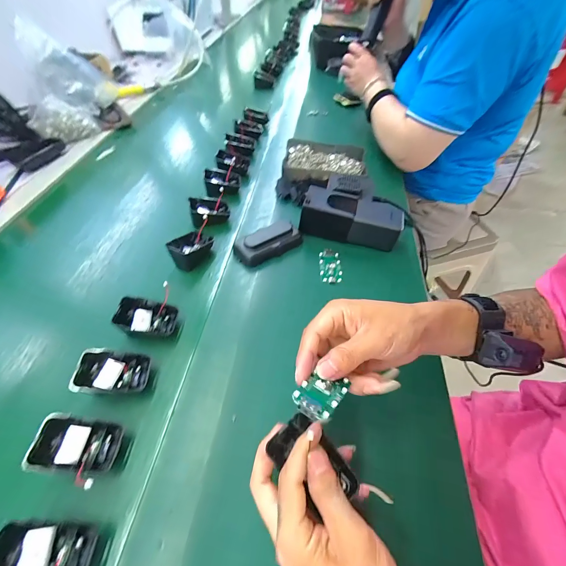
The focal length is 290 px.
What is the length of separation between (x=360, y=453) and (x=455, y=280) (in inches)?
38.25

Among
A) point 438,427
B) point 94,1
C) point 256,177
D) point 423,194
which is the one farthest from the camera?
point 94,1

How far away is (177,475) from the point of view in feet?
0.883

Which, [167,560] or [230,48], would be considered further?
[230,48]

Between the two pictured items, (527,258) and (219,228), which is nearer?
(219,228)

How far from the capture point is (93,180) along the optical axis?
2.686 feet

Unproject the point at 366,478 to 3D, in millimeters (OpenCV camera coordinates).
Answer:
(88, 204, 300)

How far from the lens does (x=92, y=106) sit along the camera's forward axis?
684 mm

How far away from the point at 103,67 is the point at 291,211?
0.821 m

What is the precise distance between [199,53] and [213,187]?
0.851 m

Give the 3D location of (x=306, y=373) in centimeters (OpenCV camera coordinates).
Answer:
(1.9, 7.3, 23.2)

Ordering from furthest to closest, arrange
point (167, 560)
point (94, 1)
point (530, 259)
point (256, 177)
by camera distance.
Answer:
1. point (530, 259)
2. point (94, 1)
3. point (256, 177)
4. point (167, 560)

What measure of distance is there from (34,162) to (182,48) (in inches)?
30.62

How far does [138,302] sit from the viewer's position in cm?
36.2

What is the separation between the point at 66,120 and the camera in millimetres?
672

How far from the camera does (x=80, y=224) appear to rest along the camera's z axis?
0.806 m

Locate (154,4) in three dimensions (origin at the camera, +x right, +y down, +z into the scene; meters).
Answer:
(-0.500, -1.085, 1.119)

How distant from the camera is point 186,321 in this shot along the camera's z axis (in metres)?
0.391

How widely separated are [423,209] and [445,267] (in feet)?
0.803

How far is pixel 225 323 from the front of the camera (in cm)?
39.1

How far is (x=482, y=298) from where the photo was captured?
0.305 m

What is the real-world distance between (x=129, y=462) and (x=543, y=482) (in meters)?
0.433

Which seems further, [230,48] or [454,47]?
[230,48]
